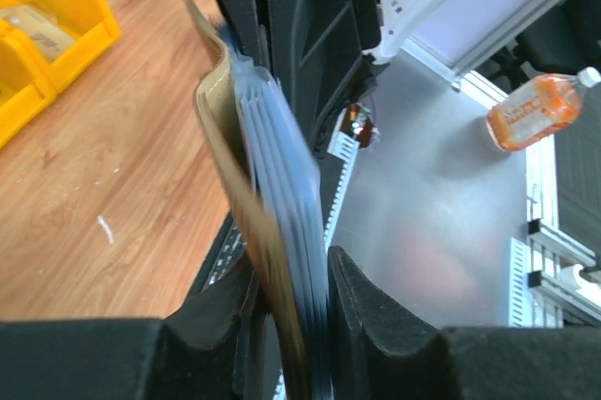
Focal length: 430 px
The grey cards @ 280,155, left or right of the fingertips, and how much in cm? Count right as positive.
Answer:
-0.4
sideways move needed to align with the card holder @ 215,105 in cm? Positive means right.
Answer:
-2.0
